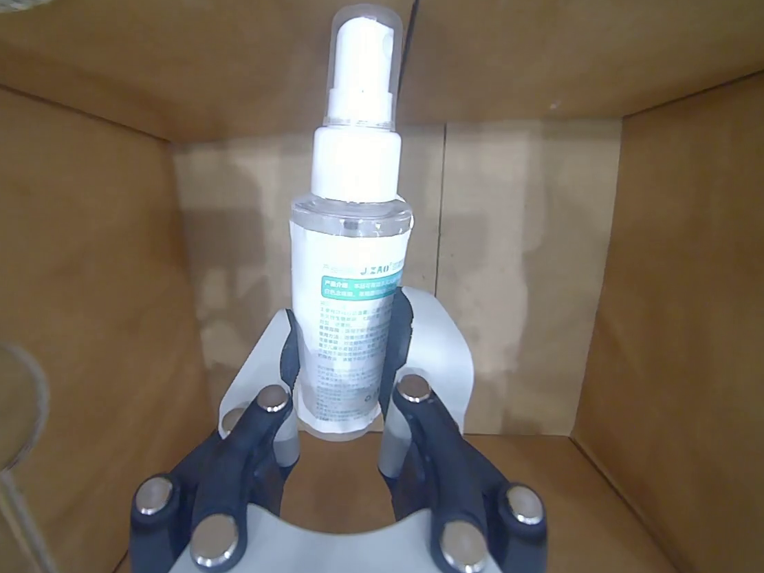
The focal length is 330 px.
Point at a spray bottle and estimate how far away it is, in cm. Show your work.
Position in the image: (349, 289)
Edges: (313, 432), (389, 9)
Apparent size = √((389 − 313)² + (432 − 9)²) = 430 px
True size ≈ 14.5 cm
Distance from the camera = focal length × true size ÷ apparent size = 330 × 14.5 ÷ 430 = 11.1 cm
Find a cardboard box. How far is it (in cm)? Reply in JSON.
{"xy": [55, 276], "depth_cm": 13.6}
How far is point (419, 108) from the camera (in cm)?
16.9
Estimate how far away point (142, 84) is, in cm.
12.7
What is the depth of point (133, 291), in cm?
18.4
